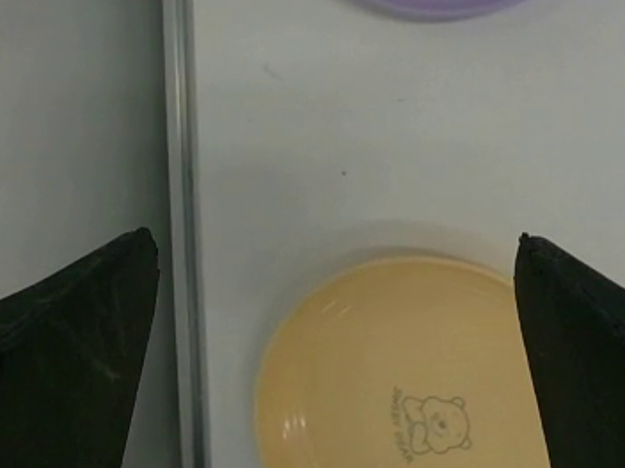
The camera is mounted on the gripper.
Does steering the gripper right carry it away from the yellow plate @ (402,444)?
no
After the gripper moves 80 mm in its pointing direction, are the fingertips short of the point level with the yellow plate @ (402,444)?
no
